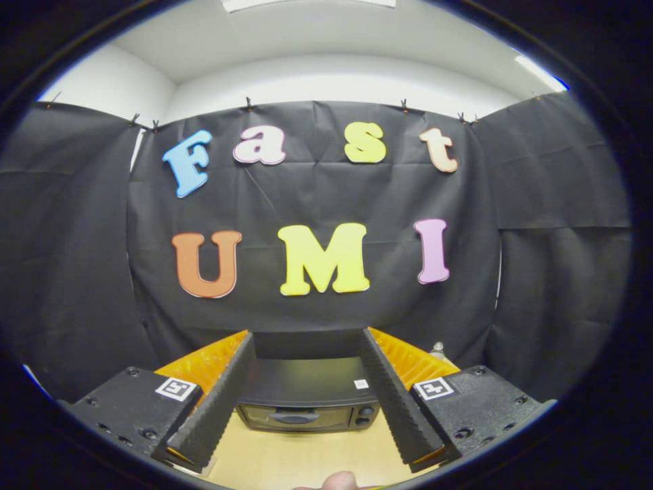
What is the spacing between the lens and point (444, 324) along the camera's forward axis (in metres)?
0.897

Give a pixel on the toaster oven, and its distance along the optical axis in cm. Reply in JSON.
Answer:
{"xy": [307, 408], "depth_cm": 34.3}

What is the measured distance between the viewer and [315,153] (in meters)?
0.931

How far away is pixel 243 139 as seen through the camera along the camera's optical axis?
917 mm

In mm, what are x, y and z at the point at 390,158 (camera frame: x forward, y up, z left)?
(964, 475, -313)

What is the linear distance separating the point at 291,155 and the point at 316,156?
11.3cm

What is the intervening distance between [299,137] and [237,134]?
0.314 meters

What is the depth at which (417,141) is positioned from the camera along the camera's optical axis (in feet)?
3.249

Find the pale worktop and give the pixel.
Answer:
(303, 459)

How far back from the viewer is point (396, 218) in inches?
36.68

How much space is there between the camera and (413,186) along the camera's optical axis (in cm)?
94.7

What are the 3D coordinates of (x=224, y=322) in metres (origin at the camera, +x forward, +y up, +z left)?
(0.778, -0.358, 0.408)

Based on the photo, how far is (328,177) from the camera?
3.019 feet

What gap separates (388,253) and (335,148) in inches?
23.10

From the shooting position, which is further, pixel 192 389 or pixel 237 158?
pixel 237 158

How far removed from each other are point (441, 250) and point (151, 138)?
5.654ft

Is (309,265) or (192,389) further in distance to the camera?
(309,265)

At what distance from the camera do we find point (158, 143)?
0.867 m
